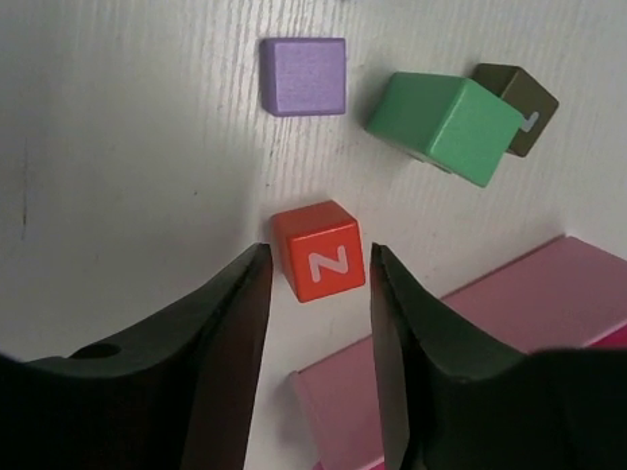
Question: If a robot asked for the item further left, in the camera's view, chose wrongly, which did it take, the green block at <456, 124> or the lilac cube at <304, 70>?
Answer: The green block

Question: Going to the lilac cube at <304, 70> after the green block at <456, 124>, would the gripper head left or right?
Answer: Left

